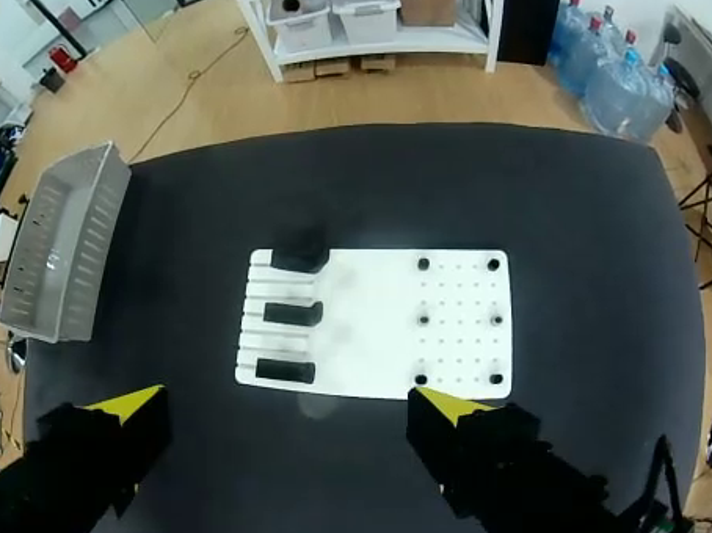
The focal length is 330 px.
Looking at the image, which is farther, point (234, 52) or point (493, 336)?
point (234, 52)

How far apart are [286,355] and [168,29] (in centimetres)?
329.9

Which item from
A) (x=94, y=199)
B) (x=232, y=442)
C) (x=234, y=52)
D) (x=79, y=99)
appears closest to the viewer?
(x=232, y=442)

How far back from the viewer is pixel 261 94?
1.548m

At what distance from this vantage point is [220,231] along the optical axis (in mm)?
405

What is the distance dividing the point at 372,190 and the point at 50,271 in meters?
0.603

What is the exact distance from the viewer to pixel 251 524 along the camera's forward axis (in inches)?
10.99

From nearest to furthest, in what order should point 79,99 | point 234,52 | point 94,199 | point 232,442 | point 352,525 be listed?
point 352,525 → point 232,442 → point 94,199 → point 234,52 → point 79,99

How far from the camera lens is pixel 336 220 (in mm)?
392

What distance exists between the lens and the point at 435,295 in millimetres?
342

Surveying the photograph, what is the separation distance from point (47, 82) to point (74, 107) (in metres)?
1.091

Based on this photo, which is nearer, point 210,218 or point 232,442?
point 232,442

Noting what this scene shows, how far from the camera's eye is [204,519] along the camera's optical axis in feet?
0.922

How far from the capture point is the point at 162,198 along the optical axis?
1.441 feet

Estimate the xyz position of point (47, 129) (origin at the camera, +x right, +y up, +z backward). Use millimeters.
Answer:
(-2882, 1407, -1945)

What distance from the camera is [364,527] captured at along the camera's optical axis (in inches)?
10.72

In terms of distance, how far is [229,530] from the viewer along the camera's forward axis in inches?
10.86

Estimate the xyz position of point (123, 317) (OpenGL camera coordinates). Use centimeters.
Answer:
(-32.4, -7.2, -38.0)

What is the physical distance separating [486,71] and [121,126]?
226.8cm

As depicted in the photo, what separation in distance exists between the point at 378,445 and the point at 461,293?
0.179 m

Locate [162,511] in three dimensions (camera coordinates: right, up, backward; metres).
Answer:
(-0.233, -0.320, -0.284)

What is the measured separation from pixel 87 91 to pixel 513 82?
3.389m
